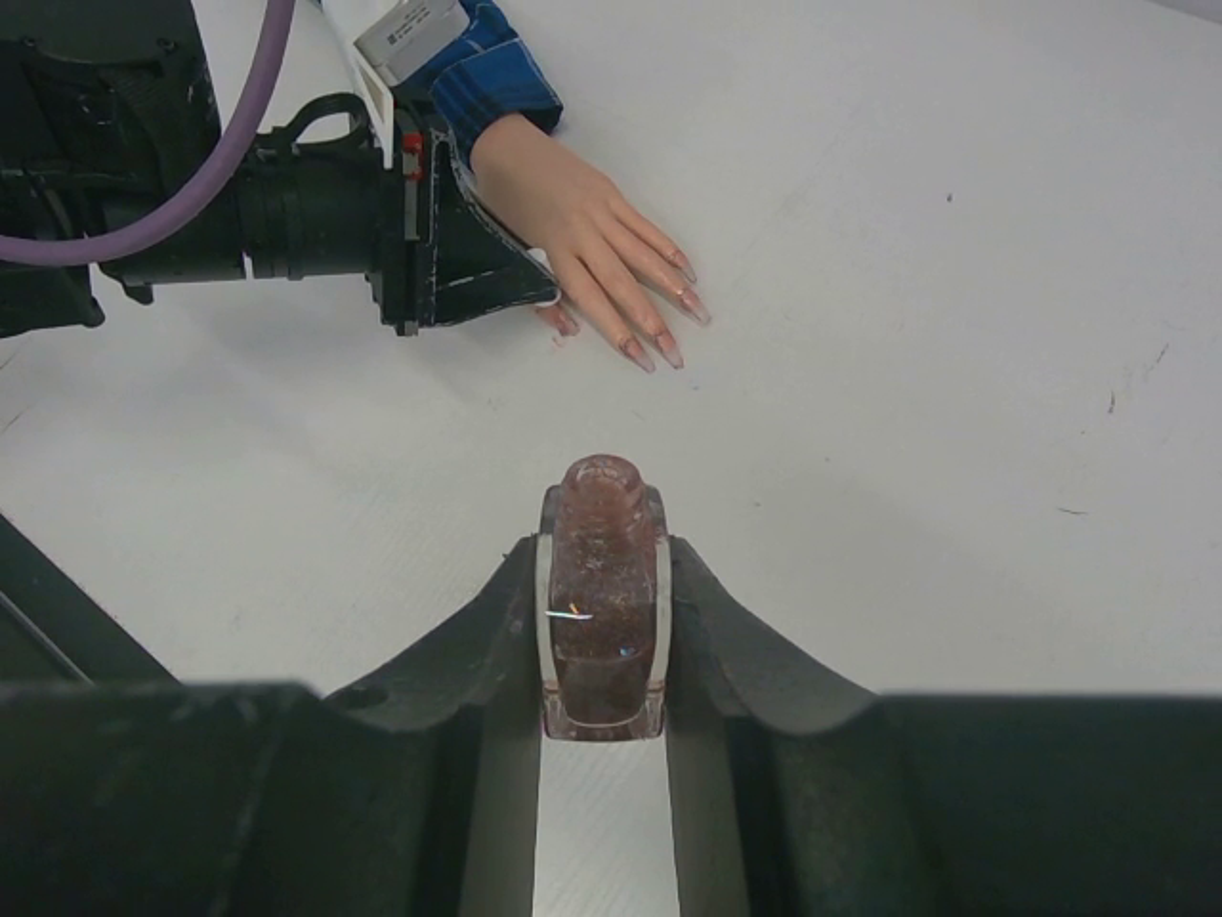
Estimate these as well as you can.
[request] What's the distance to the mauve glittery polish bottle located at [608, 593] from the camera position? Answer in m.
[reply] 0.11 m.
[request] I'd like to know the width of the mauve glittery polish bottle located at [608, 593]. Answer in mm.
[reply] The mauve glittery polish bottle located at [608, 593]: about 21 mm.
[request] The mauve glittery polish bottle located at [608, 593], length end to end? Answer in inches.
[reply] Maybe 2 in.
